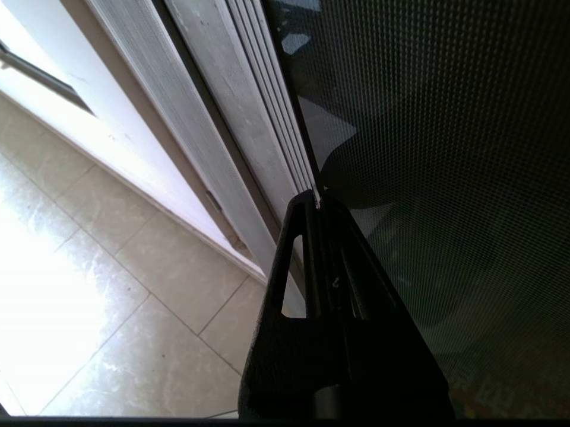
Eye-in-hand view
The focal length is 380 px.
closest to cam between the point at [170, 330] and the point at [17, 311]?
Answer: The point at [170, 330]
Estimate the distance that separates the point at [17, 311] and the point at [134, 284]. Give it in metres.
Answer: 0.57 m
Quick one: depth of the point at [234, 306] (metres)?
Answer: 1.41 m
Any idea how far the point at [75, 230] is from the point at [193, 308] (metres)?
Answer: 0.81 m
